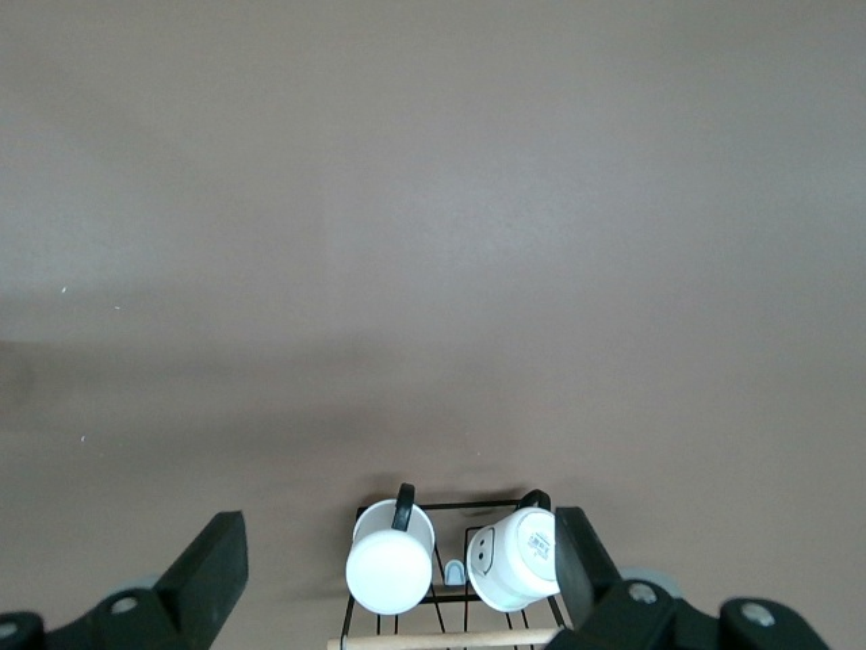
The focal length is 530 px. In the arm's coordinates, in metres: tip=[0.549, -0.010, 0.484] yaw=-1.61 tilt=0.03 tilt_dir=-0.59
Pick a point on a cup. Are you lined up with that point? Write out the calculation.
Cup: at (389, 565)
Where the gripper would land: (417, 342)
Gap right in the image ≈ -0.031 m
Gap up in the image ≈ -0.203 m
Image right, in the arm's axes = (cos(yaw), sin(yaw)) = (cos(-1.61), sin(-1.61)) = (-0.039, -0.999)
Image up, in the arm's axes = (-sin(yaw), cos(yaw)) = (0.999, -0.039)
Move = gap right × image right + gap up × image up = -0.031 × (-0.039, -0.999) + (-0.203) × (0.999, -0.039) = (-0.202, 0.039) m
Goal = tip + move = (0.549, -0.010) + (-0.202, 0.039) = (0.347, 0.029) m
Distance to move = √((-0.202)² + 0.039²) = 0.206 m
Lined up (within 0.02 m)? 0.206 ≥ 0.02, so no
